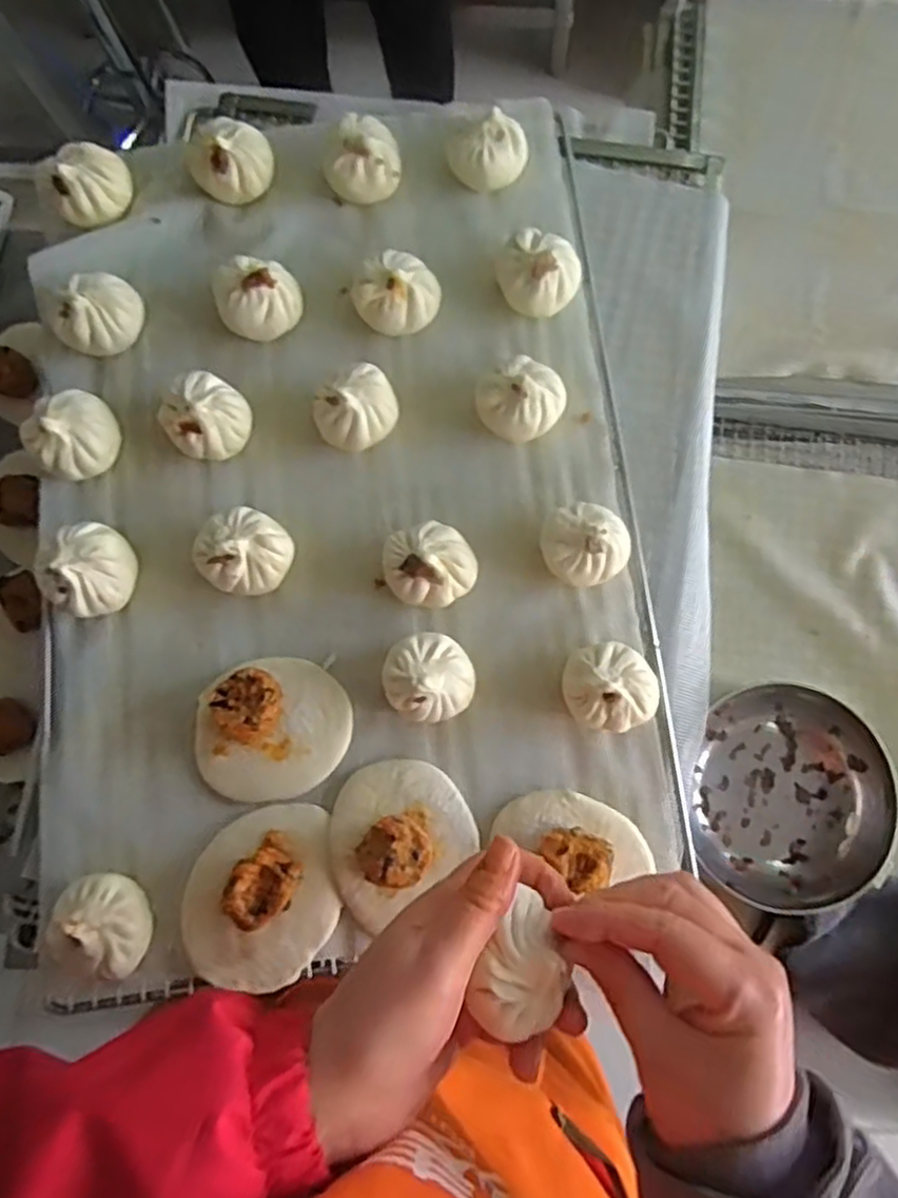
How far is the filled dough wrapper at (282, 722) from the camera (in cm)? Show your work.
Opposite edges: (194, 730), (353, 730)
Actual size ≈ 9.7 cm
Apparent size = 353 − 194 = 159 px
Focal length ≈ 750 px
Depth = focal length × actual size / apparent size = 750 × 9.7 / 159 = 45.8 cm
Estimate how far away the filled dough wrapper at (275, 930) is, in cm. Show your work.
Opposite edges: (262, 807), (262, 994)
Actual size ≈ 10.9 cm
Apparent size = 994 − 807 = 187 px
Depth = focal length × actual size / apparent size = 750 × 10.9 / 187 = 43.7 cm
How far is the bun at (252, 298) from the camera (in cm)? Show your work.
Opposite edges: (214, 298), (303, 299)
Actual size ≈ 6.0 cm
Apparent size = √((303 − 214)² + (299 − 298)²) = 89 px
Depth = focal length × actual size / apparent size = 750 × 6.0 / 89 = 50.6 cm
